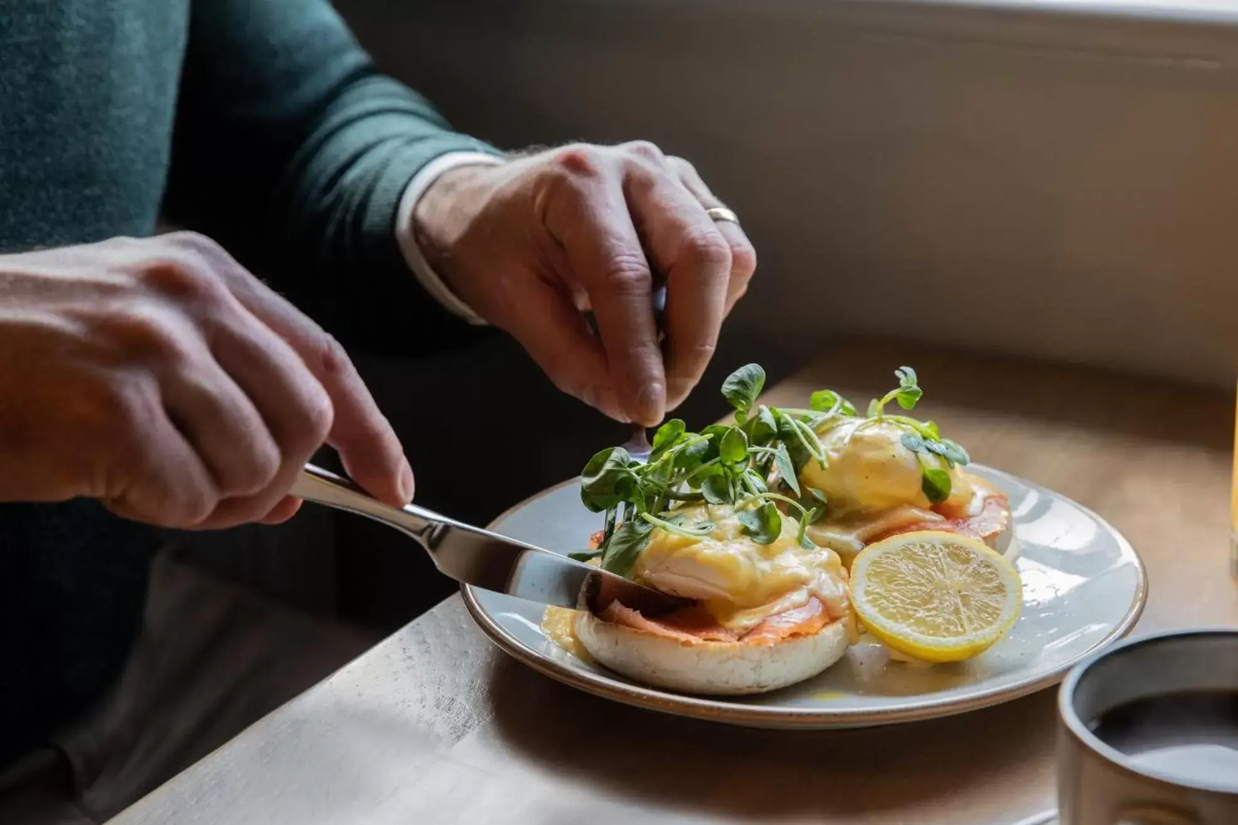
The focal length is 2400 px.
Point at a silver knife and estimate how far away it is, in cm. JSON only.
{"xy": [488, 554], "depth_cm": 87.2}
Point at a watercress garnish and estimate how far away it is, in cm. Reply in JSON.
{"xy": [706, 477], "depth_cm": 91.4}
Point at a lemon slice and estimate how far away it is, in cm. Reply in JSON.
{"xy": [935, 595], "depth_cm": 88.1}
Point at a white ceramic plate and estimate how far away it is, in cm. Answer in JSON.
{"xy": [844, 694], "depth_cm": 86.1}
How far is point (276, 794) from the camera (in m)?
0.817
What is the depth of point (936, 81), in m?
1.236
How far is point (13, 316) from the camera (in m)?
0.797
